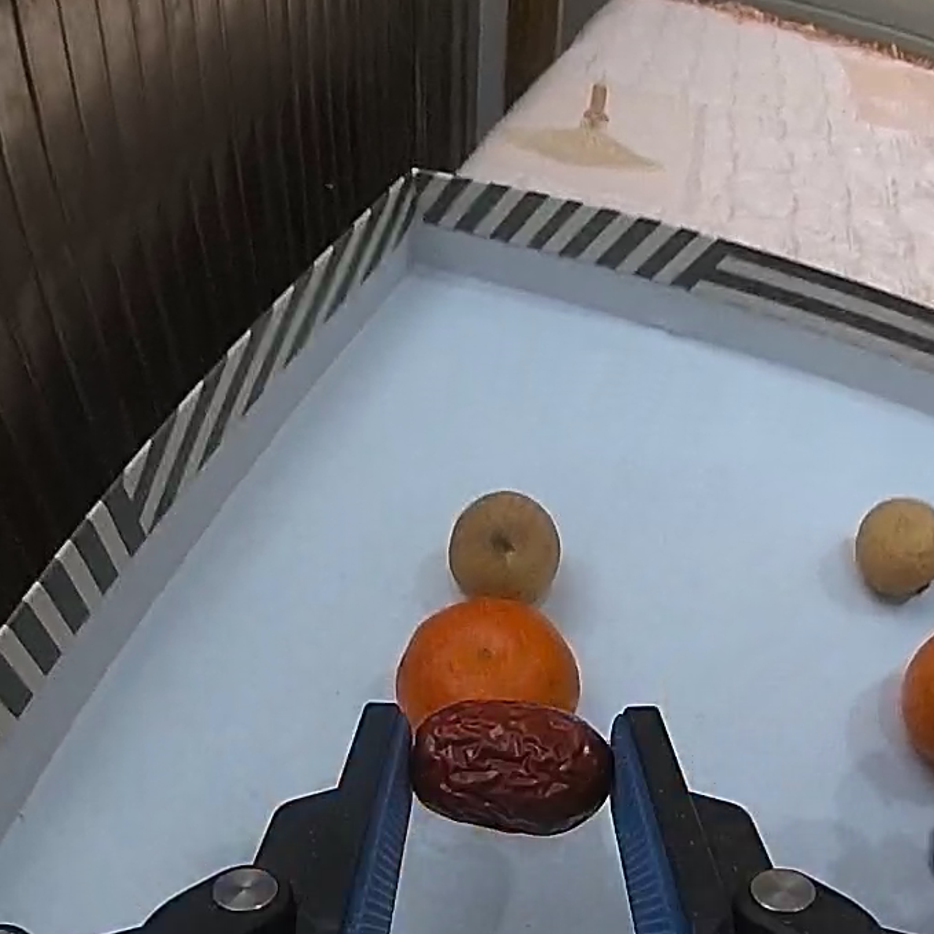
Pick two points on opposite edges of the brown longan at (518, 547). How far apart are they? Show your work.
Physical size ≈ 2.3 cm
Opposite edges: (449, 540), (560, 552)
Size in pixels = √((560 - 449)² + (552 - 540)²) = 112 px
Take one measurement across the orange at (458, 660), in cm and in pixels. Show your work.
Physical size ≈ 3.1 cm
Opposite edges: (398, 667), (569, 650)
Size in pixels = √((569 - 398)² + (667 - 650)²) = 172 px
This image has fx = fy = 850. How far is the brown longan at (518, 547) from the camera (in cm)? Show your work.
Depth = focal length × physical size / size in pixels = 850 × 2.3 / 112 = 17.5 cm
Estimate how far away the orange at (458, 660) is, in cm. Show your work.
Depth = focal length × physical size / size in pixels = 850 × 3.1 / 172 = 15.3 cm
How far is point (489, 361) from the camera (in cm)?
23.9
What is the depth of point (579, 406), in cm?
22.9
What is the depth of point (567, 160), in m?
0.334
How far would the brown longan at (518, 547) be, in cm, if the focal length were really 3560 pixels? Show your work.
Depth = focal length × physical size / size in pixels = 3560 × 2.3 / 112 = 73.1 cm
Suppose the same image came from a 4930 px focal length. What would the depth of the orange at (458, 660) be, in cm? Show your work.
Depth = focal length × physical size / size in pixels = 4930 × 3.1 / 172 = 88.9 cm
